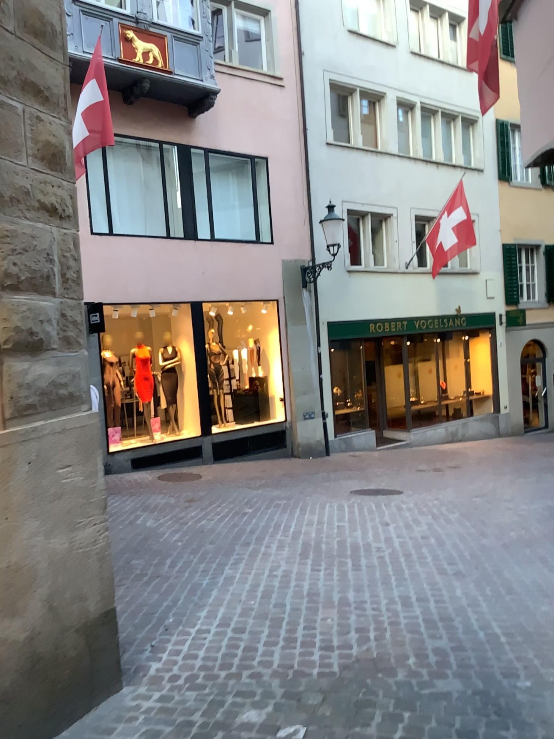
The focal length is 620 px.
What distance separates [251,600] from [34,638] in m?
1.83

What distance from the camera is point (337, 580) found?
441 cm

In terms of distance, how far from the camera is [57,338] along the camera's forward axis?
2.76 meters

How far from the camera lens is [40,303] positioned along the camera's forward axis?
2.65 m

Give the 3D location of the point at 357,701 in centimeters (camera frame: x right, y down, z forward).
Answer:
(37, 155, 281)

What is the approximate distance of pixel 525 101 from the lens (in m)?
3.55

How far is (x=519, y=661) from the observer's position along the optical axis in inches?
126

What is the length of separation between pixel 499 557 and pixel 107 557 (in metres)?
3.15

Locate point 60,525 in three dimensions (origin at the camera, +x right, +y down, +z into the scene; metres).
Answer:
(-0.95, 0.72, 2.72)

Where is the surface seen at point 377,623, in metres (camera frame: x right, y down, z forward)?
(0.61, 1.56, 3.67)

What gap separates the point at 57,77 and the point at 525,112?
256 centimetres

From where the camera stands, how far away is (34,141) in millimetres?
2691

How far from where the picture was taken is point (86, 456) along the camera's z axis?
289cm

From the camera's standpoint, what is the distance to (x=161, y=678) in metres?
3.14

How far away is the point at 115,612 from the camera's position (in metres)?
4.02

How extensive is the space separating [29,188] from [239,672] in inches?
100.0
